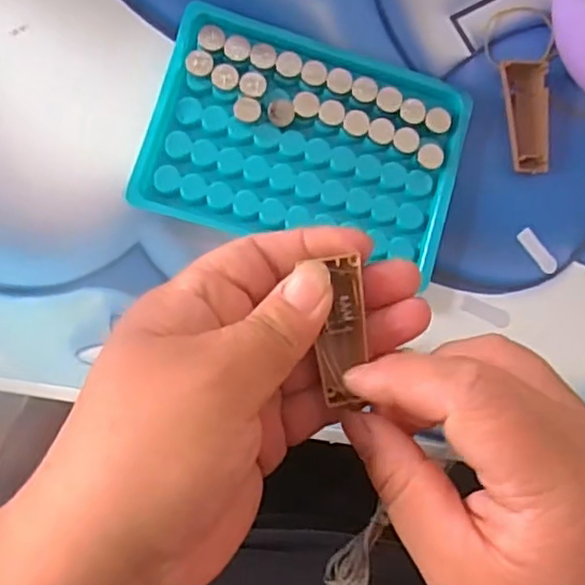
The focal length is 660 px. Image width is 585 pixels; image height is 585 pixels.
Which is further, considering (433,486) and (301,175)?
(301,175)

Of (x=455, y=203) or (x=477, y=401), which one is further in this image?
(x=455, y=203)

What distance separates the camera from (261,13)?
294 millimetres

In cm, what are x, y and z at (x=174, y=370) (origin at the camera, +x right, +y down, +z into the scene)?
(-3.3, 2.2, 18.2)

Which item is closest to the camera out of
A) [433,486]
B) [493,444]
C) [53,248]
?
[493,444]

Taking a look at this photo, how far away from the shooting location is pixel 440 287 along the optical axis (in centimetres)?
29.2

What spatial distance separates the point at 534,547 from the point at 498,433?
0.032 metres

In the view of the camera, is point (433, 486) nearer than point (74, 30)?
Yes

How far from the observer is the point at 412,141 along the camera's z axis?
0.940 ft

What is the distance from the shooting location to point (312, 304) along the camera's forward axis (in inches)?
8.25

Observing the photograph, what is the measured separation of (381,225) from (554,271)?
0.082 m

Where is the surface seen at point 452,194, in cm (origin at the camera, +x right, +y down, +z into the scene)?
(7.1, -4.3, 29.2)

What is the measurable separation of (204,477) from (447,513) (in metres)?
0.076

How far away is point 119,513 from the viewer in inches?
6.61

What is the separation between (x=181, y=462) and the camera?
6.81 inches

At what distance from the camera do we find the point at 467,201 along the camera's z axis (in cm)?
29.5

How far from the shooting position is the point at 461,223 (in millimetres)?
295

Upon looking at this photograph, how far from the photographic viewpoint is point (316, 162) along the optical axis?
287 millimetres

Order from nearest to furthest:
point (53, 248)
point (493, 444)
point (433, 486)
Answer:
1. point (493, 444)
2. point (433, 486)
3. point (53, 248)

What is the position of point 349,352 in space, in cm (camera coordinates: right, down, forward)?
(1.9, 2.0, 22.5)

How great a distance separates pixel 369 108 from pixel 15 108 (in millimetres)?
151

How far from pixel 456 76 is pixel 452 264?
0.086m

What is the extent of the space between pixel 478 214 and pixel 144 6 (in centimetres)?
17.4
